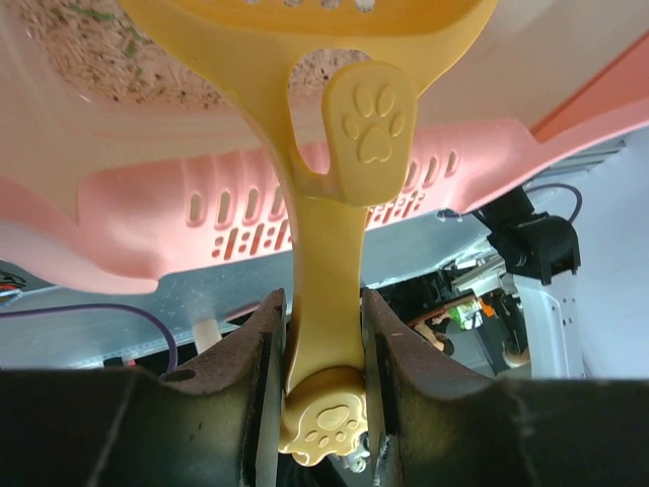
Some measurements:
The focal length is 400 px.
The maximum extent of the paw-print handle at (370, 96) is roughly 31 mm.
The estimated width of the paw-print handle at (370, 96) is 19 mm.
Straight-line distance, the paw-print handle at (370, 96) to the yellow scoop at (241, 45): 29 mm.
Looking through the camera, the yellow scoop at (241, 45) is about 83 mm away.
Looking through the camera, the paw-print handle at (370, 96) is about 82 mm away.
